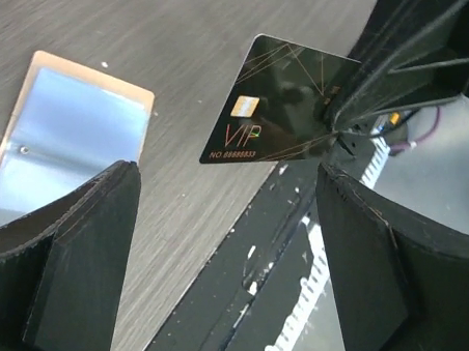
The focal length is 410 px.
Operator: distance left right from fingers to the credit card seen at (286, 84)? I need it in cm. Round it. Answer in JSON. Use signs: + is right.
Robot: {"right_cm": 2}
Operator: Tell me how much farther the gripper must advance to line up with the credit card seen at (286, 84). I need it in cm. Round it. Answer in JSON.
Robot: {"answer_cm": 3}
